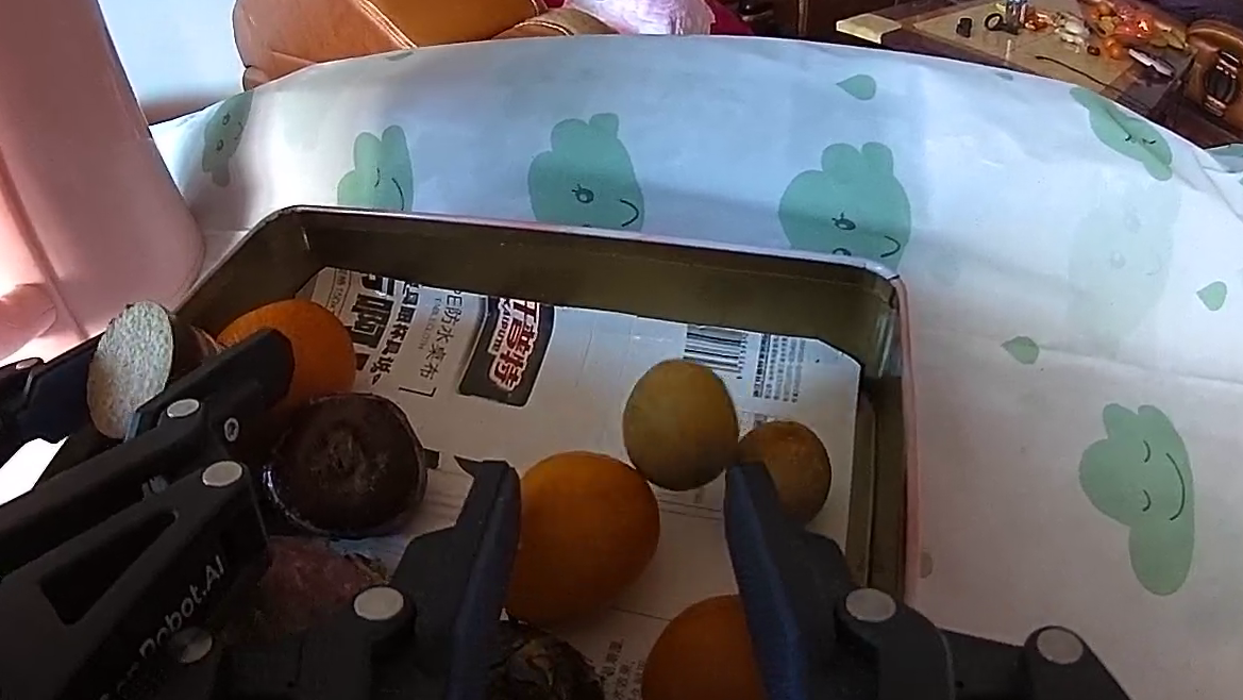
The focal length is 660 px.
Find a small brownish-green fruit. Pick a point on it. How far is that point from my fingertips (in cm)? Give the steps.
Where the fingertips would meet: at (623, 491), depth ~ 12.9 cm
Small brownish-green fruit: at (677, 416), depth ~ 13.4 cm
Ahead = object depth - fingertip depth = 13.4 - 12.9 = 0.5 cm
Right of the fingertips ~ 1.1 cm
Down from the fingertips ~ -1.5 cm
Distance = sqrt(ahead**2 + right**2 + down**2) = sqrt(0.5**2 + 1.1**2 + (-1.5)**2) = 1.9 cm
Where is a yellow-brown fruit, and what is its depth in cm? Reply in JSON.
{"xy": [589, 512], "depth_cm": 12.9}
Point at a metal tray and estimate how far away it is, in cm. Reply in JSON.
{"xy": [837, 301], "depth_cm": 16.9}
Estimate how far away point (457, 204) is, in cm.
25.3
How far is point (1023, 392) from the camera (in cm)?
17.5
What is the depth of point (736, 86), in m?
0.222
